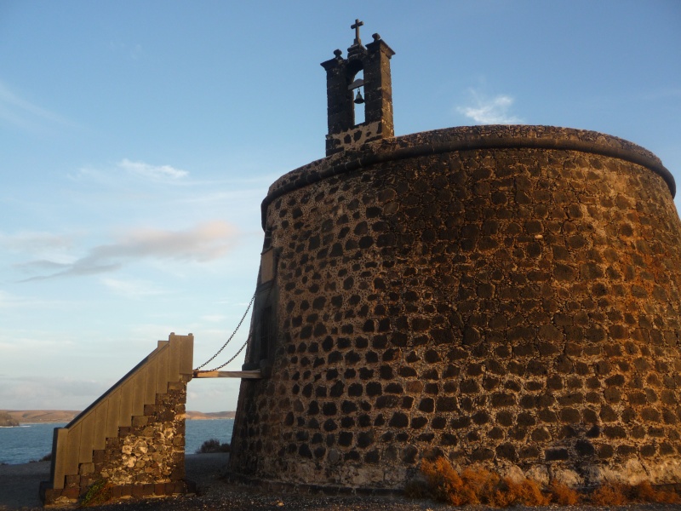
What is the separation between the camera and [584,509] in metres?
6.86

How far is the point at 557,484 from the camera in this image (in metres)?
7.41

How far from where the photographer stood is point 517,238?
28.4ft

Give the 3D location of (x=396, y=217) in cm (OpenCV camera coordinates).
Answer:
(88, -60, 924)

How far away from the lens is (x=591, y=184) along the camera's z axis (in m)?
9.20

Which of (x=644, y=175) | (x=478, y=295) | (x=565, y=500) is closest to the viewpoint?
(x=565, y=500)

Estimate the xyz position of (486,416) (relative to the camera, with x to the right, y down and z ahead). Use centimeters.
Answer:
(195, 215, 784)

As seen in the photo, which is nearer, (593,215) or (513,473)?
(513,473)

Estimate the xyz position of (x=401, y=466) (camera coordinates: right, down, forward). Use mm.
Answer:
(819, 2836, 7910)

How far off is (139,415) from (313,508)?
3.42 metres

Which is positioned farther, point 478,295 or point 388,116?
point 388,116

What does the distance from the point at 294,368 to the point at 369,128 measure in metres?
4.57

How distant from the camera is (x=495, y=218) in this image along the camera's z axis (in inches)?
346

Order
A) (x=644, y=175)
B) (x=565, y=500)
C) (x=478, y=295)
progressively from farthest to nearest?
1. (x=644, y=175)
2. (x=478, y=295)
3. (x=565, y=500)

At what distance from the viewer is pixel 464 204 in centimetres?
894

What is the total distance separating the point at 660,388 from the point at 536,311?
2078 mm

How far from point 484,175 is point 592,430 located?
154 inches

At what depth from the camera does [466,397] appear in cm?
799

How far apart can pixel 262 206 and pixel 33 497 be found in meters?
6.44

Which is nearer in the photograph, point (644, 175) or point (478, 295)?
point (478, 295)

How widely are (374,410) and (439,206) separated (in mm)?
3216

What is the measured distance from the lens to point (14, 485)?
1084cm

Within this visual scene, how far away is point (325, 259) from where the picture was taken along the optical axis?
385 inches
